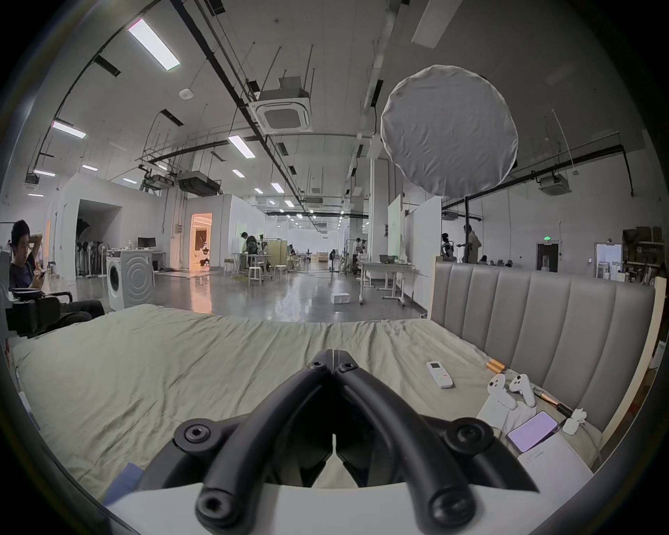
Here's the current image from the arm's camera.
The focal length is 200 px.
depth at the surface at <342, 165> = 7.20 m
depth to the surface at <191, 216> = 6.35 m
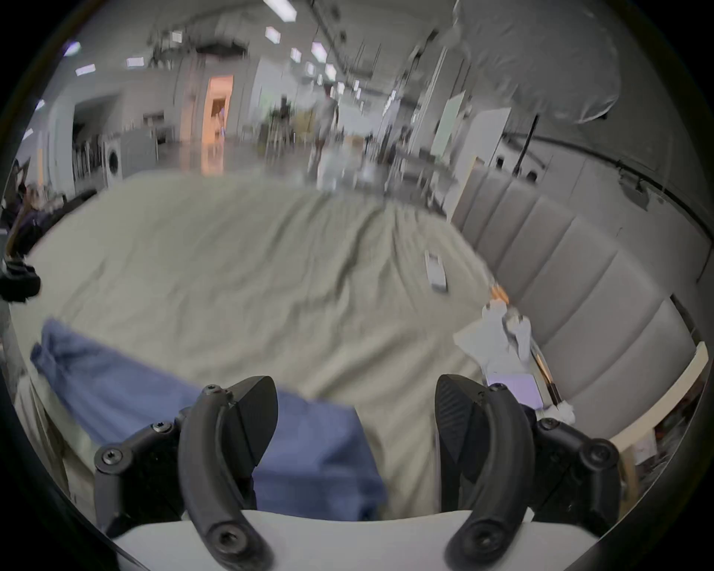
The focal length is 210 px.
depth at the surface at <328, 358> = 0.29 m
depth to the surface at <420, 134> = 4.40 m
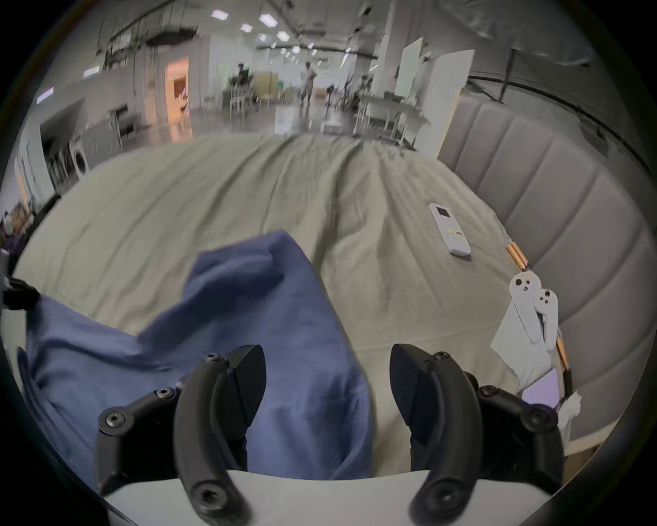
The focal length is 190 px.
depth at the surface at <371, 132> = 2.75 m
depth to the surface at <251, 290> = 0.18 m
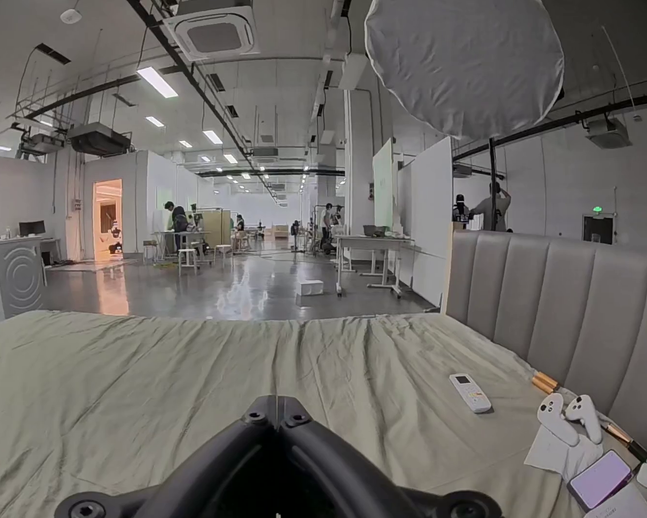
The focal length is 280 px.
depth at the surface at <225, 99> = 6.61 m
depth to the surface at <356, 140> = 5.93 m
